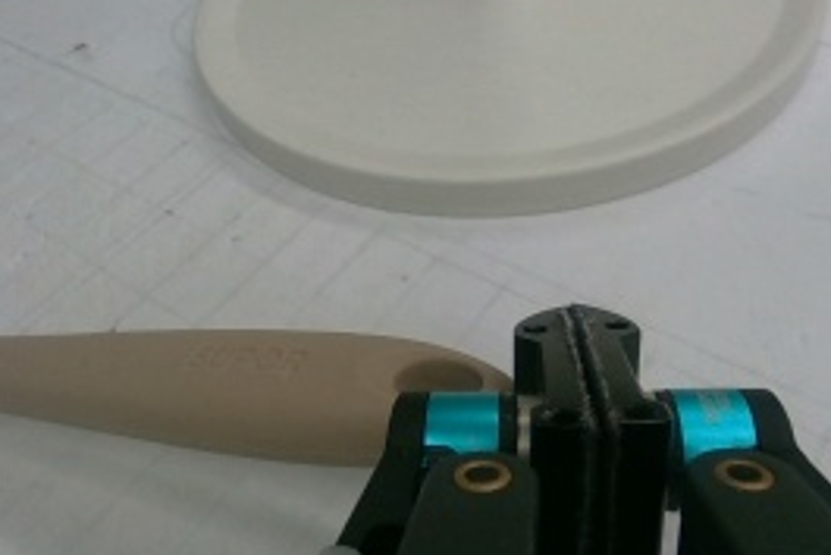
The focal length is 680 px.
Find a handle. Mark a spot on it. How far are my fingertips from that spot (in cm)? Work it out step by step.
Where the fingertips would meet: pixel (551, 380), depth ≈ 11.2 cm
Handle: pixel (195, 390), depth ≈ 13.9 cm
Forward = object depth - fingertip depth = 13.9 - 11.2 = 2.7 cm
Right of the fingertips ≈ -7.0 cm
Down from the fingertips ≈ 0.4 cm
Total distance = sqrt(forward^2 + right^2 + down^2) = sqrt(2.7^2 + (-7.0)^2 + 0.4^2) = 7.5 cm
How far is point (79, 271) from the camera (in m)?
0.181
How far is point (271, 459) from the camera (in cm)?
14.2
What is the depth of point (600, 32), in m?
0.205
